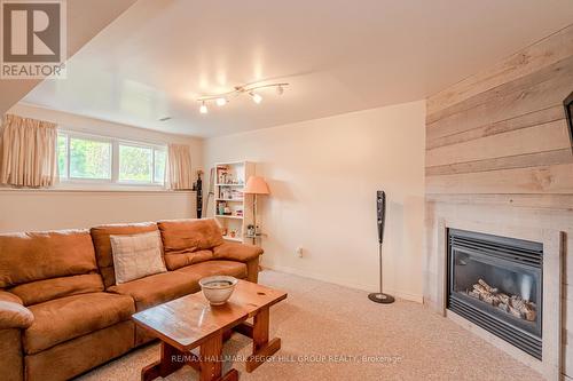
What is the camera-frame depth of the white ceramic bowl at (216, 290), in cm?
176.5
